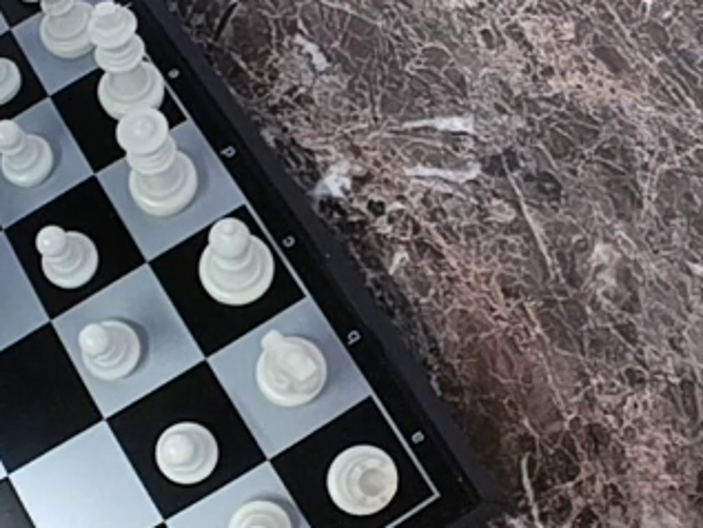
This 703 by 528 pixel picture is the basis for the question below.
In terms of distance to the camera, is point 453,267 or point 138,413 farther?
point 453,267

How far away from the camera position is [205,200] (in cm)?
20.9

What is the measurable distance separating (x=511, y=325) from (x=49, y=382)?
133mm

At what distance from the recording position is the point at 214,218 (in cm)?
20.8

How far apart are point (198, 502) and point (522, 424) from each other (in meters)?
0.095

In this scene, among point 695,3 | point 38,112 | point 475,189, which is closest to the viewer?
point 38,112

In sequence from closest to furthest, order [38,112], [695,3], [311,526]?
[311,526]
[38,112]
[695,3]

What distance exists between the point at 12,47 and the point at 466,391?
0.176m

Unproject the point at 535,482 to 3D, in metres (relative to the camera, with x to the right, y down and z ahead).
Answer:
(0.055, 0.063, 0.213)

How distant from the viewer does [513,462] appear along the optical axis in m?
0.214

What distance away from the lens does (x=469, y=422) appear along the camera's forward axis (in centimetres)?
21.6

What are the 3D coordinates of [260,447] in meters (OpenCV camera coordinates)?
(-0.023, 0.048, 0.193)

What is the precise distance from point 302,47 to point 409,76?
3.6cm

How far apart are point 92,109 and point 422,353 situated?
122mm

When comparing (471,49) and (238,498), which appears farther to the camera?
(471,49)

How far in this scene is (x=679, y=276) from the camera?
0.767ft

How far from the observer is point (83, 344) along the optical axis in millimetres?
189

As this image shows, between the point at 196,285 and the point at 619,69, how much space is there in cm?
16.3

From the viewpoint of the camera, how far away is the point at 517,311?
226 mm

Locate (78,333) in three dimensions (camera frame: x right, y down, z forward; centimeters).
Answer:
(-7.3, 1.9, 19.6)

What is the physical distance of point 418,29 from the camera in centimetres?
25.0

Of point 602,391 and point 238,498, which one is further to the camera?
point 602,391

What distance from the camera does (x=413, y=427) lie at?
198 mm
